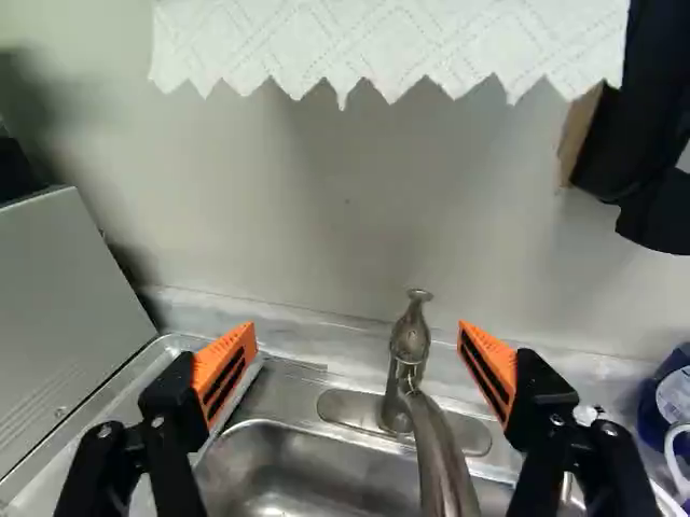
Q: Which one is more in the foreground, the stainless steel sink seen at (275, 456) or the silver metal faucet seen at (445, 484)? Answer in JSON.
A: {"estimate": "silver metal faucet"}
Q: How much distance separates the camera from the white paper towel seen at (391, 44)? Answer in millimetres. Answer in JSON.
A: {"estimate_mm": 103}
